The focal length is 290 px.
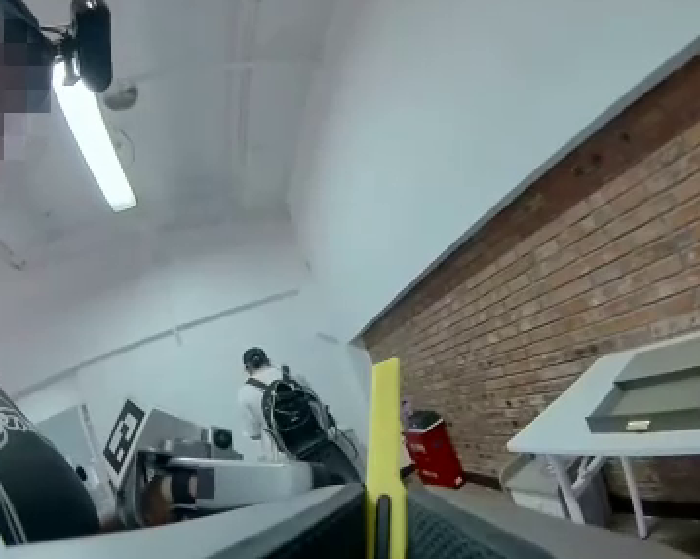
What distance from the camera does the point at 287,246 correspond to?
302.3cm

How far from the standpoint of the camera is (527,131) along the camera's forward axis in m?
0.801

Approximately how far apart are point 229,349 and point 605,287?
8.551ft

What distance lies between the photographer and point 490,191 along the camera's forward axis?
99.1 centimetres

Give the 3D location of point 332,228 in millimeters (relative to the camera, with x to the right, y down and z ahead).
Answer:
(-137, -391, 2302)

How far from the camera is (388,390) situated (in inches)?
5.02

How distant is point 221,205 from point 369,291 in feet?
5.934

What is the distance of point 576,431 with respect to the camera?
45.8 cm

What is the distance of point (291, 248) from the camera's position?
3.020 meters

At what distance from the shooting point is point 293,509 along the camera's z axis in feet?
0.252

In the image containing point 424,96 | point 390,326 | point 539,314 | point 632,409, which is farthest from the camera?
point 390,326

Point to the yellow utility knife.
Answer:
(381, 450)

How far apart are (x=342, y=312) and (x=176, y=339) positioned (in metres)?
1.468

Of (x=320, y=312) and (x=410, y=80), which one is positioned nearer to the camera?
(x=410, y=80)

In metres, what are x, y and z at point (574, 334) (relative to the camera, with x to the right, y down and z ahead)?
(0.823, 0.178, 0.886)

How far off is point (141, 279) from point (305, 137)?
6.264 feet

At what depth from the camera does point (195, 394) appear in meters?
2.231

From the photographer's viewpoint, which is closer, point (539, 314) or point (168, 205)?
point (539, 314)
